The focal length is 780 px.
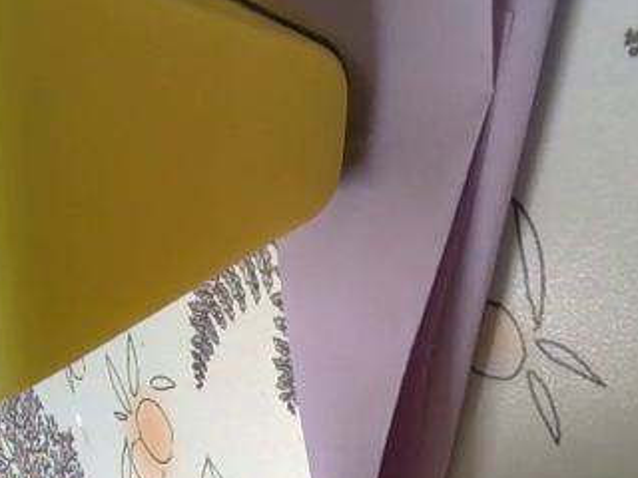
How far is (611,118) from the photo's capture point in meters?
0.064

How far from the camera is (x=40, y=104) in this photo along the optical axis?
2.09 inches

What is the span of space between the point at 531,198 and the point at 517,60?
1.2cm

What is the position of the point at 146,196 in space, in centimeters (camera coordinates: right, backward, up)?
(-1.3, -6.1, 0.3)

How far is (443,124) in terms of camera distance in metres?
0.072

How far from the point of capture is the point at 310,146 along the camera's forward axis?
0.234ft

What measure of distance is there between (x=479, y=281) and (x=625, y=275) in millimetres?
14

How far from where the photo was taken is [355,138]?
0.080 metres

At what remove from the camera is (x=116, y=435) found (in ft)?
0.432

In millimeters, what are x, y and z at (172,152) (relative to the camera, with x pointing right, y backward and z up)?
(-11, -61, 7)

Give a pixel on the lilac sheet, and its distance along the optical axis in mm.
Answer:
(397,234), 78 mm

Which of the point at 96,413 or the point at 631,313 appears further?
the point at 96,413

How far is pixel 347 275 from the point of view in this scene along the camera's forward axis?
84 mm

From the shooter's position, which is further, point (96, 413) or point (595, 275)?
point (96, 413)

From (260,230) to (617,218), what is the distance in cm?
3.1

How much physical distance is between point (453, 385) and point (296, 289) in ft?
0.074

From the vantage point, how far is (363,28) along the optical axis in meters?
0.078

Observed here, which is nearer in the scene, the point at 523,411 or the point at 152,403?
the point at 523,411
